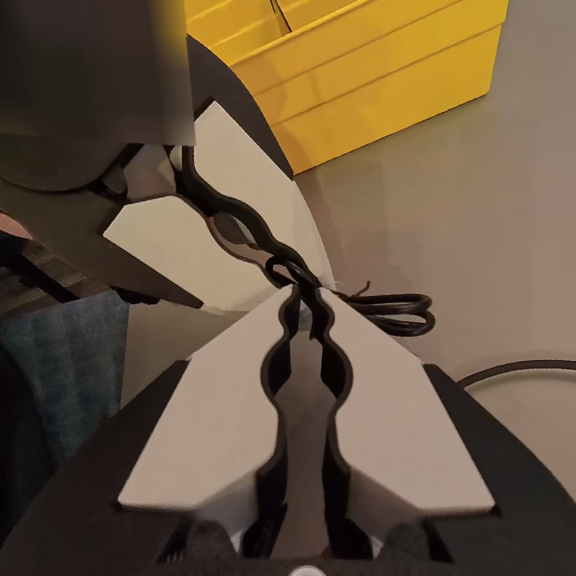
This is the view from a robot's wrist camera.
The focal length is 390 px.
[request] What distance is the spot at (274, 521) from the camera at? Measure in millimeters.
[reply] 183 mm.
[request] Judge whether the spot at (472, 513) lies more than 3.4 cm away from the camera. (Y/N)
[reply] Y.
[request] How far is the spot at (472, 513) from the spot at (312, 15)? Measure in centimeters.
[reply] 48.2 cm.
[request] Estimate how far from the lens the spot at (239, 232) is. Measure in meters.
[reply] 0.187 m.
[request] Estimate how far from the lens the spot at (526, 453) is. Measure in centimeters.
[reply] 6.8 cm.
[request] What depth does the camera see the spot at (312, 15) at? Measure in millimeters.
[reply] 426 mm.
